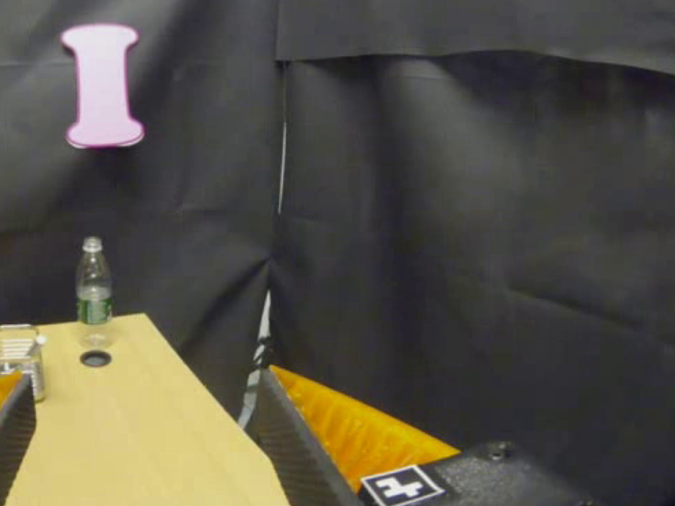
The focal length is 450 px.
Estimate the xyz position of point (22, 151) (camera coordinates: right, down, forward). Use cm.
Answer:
(-60.0, -22.5, 67.0)

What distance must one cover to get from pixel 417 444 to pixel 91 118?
2.940 feet

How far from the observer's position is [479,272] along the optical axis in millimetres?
749

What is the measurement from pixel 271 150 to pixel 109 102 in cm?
42.3

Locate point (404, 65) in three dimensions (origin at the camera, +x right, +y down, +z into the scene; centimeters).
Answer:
(16.1, -38.6, 77.8)

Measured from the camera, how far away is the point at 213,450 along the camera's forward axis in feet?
1.68

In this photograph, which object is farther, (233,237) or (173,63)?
(233,237)

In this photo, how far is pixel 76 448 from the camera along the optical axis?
0.43 m

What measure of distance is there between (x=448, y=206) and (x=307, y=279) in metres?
0.43

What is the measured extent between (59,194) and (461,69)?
0.83 m

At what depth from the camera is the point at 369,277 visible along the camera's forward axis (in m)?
0.93

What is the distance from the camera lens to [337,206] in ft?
3.18

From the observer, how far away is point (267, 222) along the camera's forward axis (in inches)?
43.70

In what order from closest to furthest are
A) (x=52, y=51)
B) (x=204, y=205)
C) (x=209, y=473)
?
(x=209, y=473) < (x=52, y=51) < (x=204, y=205)

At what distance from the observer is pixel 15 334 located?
1.749ft

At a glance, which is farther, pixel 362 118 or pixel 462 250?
pixel 362 118

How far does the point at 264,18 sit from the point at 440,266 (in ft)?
2.53

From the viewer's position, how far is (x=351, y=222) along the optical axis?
944 mm

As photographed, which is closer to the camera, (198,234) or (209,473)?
(209,473)

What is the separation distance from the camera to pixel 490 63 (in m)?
0.66

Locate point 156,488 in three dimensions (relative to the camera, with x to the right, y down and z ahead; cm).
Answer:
(-17.1, 31.9, 41.7)

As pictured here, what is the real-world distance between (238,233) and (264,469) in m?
0.70

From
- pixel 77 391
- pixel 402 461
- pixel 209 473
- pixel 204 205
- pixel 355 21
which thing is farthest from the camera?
pixel 204 205
